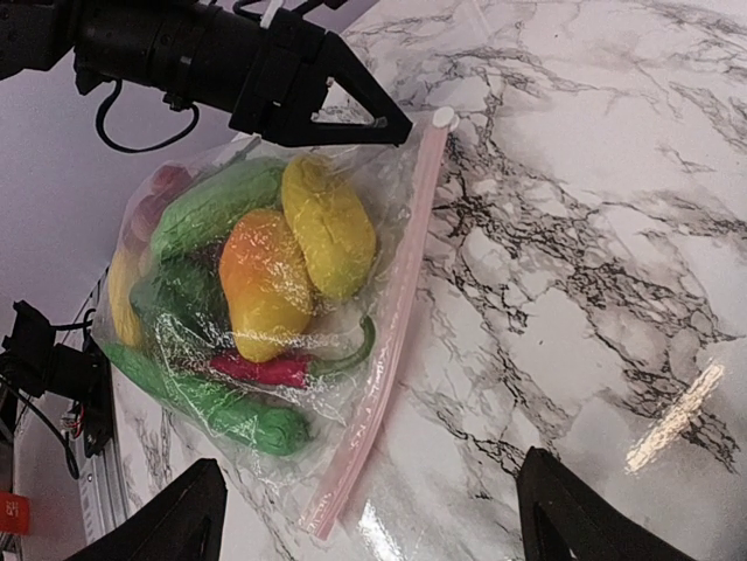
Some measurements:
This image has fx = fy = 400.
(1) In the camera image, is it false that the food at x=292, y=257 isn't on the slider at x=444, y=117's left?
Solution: Yes.
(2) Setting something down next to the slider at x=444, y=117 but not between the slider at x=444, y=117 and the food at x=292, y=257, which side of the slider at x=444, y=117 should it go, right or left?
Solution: Right.
